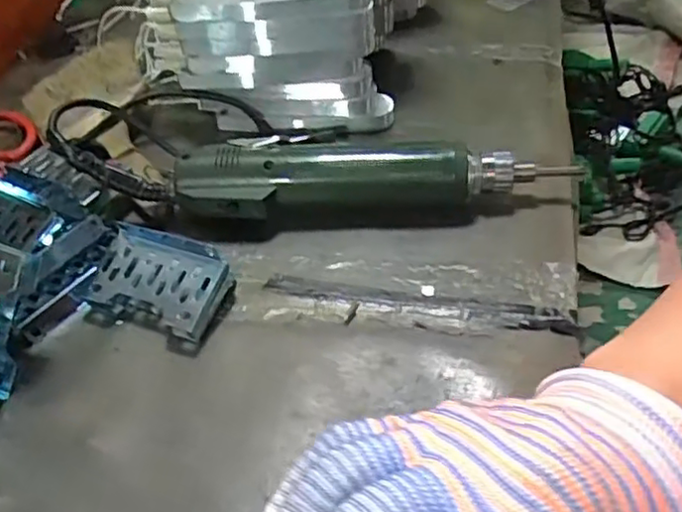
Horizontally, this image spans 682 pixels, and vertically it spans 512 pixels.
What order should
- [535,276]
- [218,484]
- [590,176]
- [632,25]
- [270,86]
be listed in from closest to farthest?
[218,484] < [535,276] < [270,86] < [590,176] < [632,25]

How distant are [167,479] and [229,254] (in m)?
0.146

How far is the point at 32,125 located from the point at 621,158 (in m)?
1.317

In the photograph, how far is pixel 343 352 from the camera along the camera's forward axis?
1.142 feet

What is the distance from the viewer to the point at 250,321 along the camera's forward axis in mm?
370

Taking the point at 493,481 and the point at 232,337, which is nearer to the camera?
the point at 493,481

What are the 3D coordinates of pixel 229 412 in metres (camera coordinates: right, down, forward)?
(-0.055, 0.077, 0.330)

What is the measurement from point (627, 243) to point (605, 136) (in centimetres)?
27.6

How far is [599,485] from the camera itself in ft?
0.559

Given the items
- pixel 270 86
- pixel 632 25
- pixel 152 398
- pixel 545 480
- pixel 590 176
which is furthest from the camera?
pixel 632 25

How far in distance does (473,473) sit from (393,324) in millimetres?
185

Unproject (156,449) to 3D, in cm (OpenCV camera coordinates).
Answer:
(-8.8, 9.2, 31.7)

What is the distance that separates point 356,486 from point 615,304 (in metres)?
1.245

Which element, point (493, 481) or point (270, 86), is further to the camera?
point (270, 86)

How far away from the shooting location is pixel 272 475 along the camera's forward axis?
11.97 inches

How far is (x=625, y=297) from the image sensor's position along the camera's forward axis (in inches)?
51.71

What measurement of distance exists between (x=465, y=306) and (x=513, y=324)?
2.7 centimetres

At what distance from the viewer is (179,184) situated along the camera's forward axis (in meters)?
0.417

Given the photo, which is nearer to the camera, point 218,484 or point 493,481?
point 493,481

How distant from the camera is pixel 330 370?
1.119ft

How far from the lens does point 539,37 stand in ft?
1.847

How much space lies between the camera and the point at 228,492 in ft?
0.986

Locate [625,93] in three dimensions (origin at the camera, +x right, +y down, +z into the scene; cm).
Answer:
(70.5, -40.1, 165.3)
